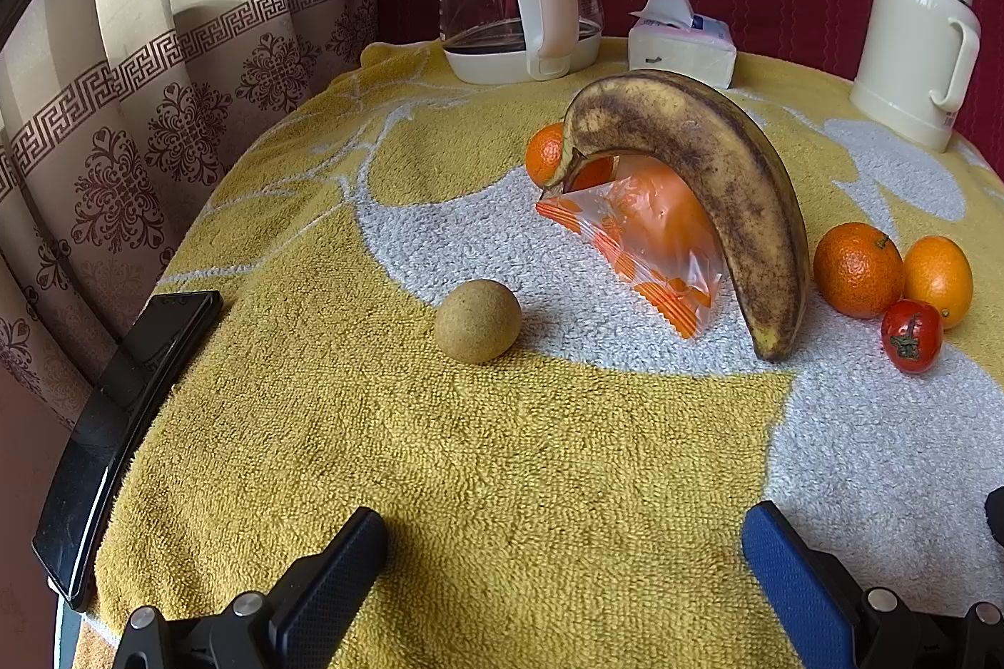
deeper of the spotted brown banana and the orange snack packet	the orange snack packet
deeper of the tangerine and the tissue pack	the tissue pack
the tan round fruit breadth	2.9 cm
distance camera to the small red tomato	12.2 cm
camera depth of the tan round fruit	13.1 cm
